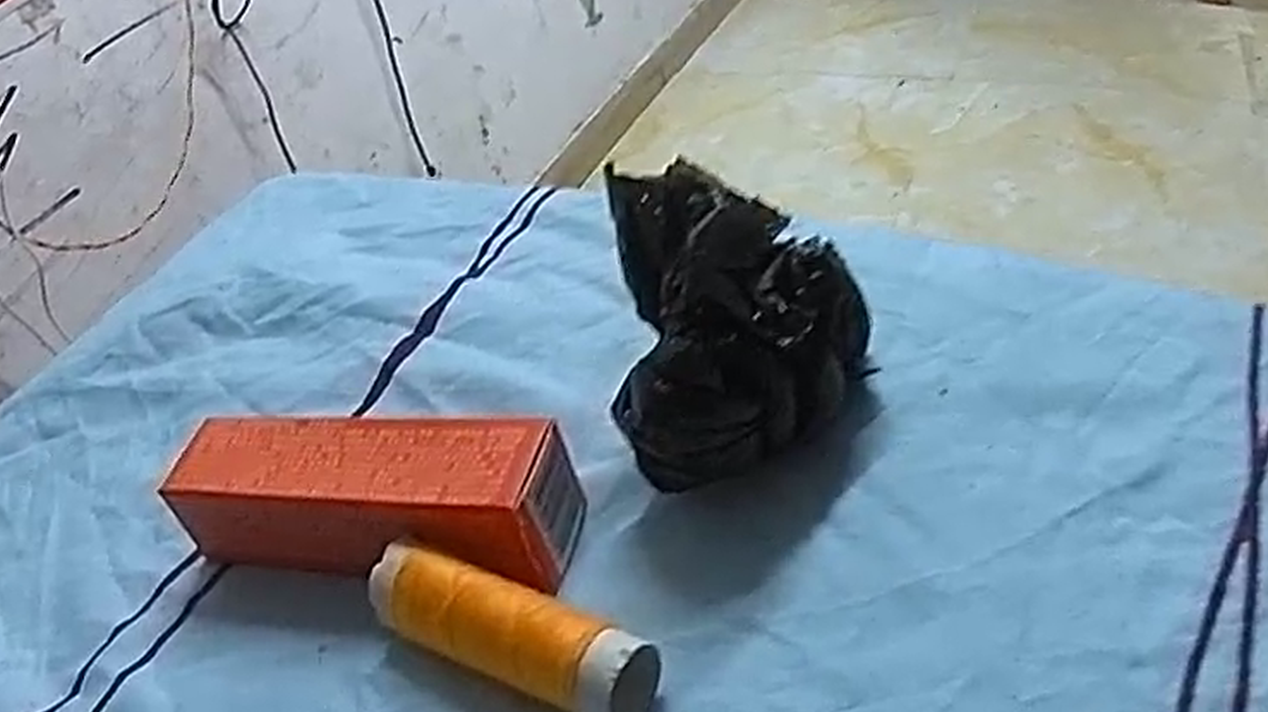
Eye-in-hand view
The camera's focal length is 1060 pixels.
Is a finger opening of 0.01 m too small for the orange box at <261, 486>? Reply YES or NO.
YES
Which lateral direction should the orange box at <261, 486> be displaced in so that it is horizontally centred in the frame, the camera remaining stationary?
right
